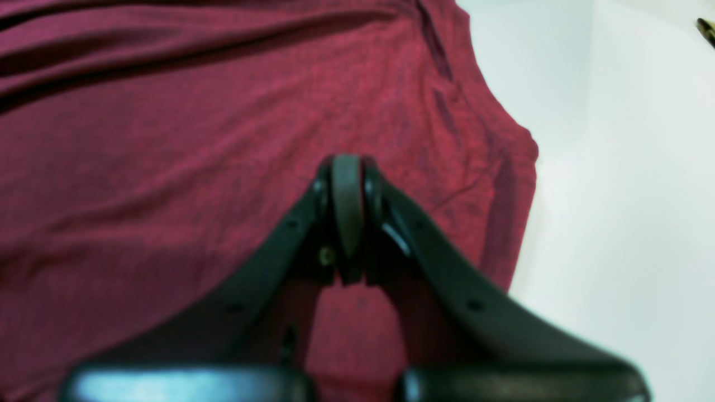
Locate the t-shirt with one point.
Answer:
[168,139]

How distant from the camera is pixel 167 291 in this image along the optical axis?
146 mm

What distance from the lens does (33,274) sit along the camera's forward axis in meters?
0.137

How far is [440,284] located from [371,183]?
43 millimetres

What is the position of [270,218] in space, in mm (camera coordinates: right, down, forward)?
(-48, 9, 167)

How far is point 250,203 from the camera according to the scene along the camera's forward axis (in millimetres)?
170

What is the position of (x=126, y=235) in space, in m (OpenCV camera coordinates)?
(-0.115, 0.017, 0.151)

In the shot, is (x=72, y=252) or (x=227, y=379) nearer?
(x=227, y=379)

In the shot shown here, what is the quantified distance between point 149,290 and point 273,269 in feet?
0.375

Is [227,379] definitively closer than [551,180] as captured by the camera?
Yes

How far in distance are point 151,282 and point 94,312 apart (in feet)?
0.082

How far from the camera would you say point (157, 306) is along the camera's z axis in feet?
0.469

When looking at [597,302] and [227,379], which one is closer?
[227,379]

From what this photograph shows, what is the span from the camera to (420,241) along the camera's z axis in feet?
0.250

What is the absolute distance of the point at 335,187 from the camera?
0.095 metres

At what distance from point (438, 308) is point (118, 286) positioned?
0.153m

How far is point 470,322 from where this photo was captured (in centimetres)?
5.3

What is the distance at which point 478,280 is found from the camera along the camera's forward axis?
0.064 meters
